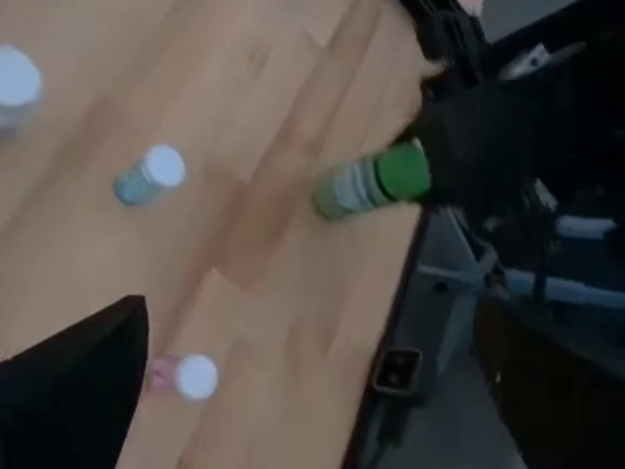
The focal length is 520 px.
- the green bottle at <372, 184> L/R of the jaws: right
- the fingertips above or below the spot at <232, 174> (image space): below
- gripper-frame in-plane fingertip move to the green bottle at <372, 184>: right 7 centimeters and down 5 centimeters
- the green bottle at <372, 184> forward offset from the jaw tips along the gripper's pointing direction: 32 centimeters
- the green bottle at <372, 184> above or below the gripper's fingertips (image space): above
